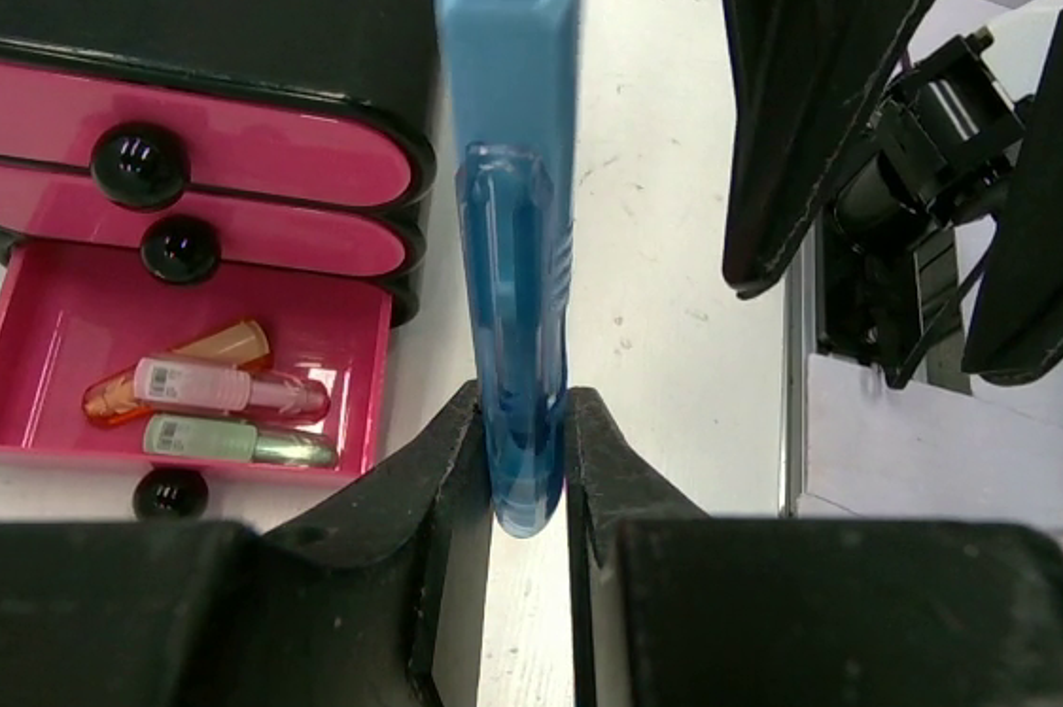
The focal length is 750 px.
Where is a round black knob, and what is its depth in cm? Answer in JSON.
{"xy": [139, 161], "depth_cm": 24.5}
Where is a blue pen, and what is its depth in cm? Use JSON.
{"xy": [507, 0], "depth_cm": 7.3}
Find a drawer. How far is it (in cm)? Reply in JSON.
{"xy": [36, 114], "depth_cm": 24.8}
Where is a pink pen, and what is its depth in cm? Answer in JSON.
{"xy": [167, 382], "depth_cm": 33.5}
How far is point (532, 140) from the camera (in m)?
0.082
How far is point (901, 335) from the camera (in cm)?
47.1
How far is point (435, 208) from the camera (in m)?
0.445
